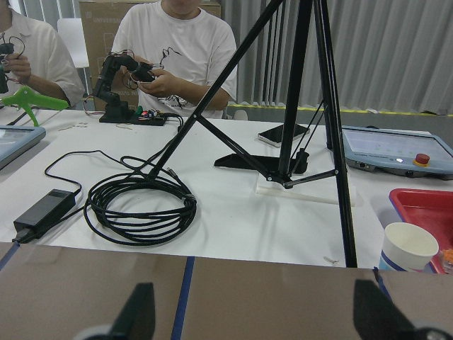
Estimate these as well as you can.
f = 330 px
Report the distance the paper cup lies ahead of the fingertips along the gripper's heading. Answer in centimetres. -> 30 cm
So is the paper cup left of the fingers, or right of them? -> right
